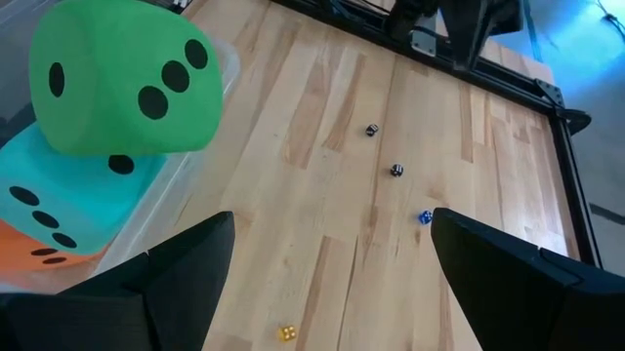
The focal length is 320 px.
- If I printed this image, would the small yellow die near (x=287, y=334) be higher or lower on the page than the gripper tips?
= lower
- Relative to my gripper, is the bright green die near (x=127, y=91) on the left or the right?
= left
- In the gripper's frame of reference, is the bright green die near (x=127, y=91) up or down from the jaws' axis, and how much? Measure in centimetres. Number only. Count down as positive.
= -4.0
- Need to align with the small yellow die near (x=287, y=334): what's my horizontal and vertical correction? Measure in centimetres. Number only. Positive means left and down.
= (3.5, 21.6)
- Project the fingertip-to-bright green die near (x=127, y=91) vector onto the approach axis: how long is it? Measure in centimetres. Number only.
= 5.6
